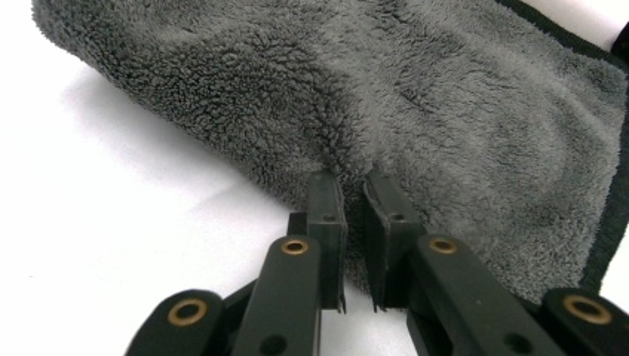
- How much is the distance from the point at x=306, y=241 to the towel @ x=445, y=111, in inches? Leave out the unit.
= 3.8
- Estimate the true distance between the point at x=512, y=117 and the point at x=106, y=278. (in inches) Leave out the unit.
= 6.8
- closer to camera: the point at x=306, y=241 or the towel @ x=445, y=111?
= point at x=306, y=241
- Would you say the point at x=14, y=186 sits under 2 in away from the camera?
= no
